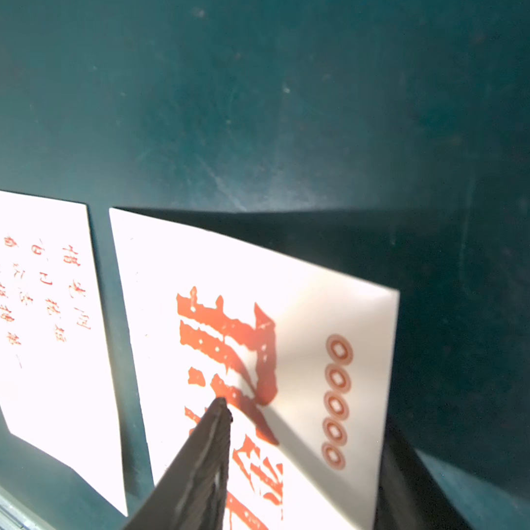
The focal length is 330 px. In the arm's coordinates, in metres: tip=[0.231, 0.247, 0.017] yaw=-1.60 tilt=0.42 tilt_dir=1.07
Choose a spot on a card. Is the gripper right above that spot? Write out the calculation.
Card: pixel (259, 329)
Spot straight below the gripper: (287, 420)
Error right in the picture ≈ -0.007 m
Error up in the picture ≈ 0.029 m
Picture right, in the arm's axes = (cos(yaw), sin(yaw)) = (cos(-1.60), sin(-1.60)) = (-0.029, -1.000)
Picture up, in the arm's axes = (-sin(yaw), cos(yaw)) = (1.000, -0.029)
Move = error right × picture right + error up × picture up = -0.007 × (-0.029, -1.000) + 0.029 × (1.000, -0.029) = (0.029, 0.006) m
New position = tip + move = (0.231, 0.247) + (0.029, 0.006) = (0.260, 0.253) m
Length of the move = √(0.029² + 0.006²) = 0.030 m
Lined up (within 0.02 m)? 0.030 ≥ 0.02, so no
